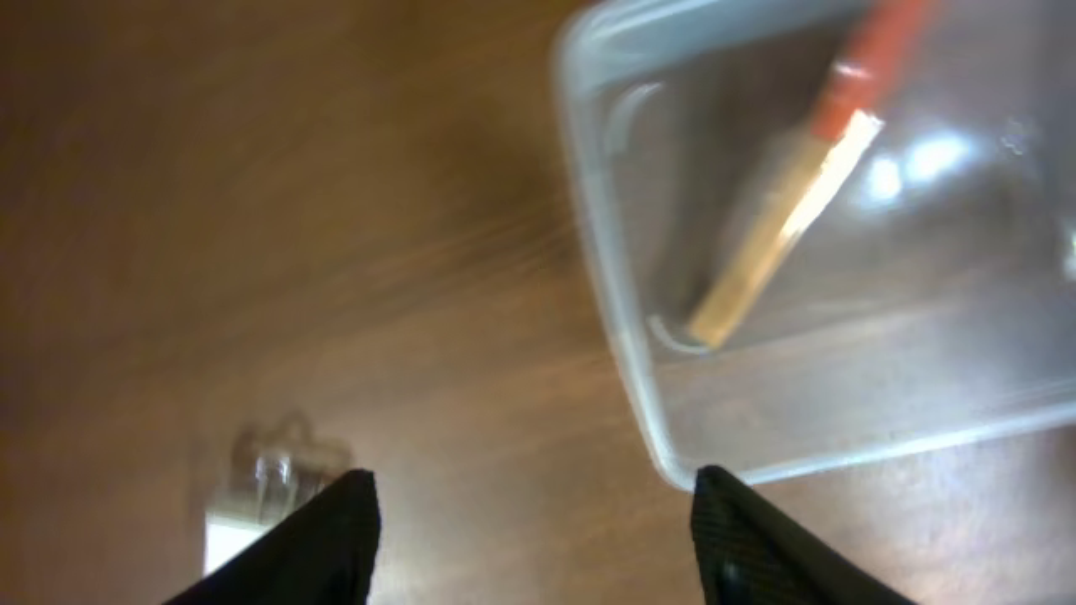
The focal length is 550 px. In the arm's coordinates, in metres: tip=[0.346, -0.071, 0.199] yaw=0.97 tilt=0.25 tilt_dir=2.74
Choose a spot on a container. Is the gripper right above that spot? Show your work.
Container: pixel (898, 353)
Going straight down, the gripper lands at: (557, 284)
Gap right in the image: about 0.192 m
Gap up in the image: about -0.037 m
Image right, in the arm's axes = (cos(yaw), sin(yaw)) = (cos(0.97), sin(0.97)) = (0.565, 0.825)
Image up, in the arm's axes = (-sin(yaw), cos(yaw)) = (-0.825, 0.565)
Move = gap right * image right + gap up * image up = 0.192 * (0.565, 0.825) + (-0.037) * (-0.825, 0.565) = (0.139, 0.137) m
Goal = tip + move = (0.346, -0.071) + (0.139, 0.137) = (0.485, 0.066) m
Length of the move = sqrt(0.139^2 + 0.137^2) = 0.195 m
Lined up (within 0.02 m)? 0.195 >= 0.02, so no
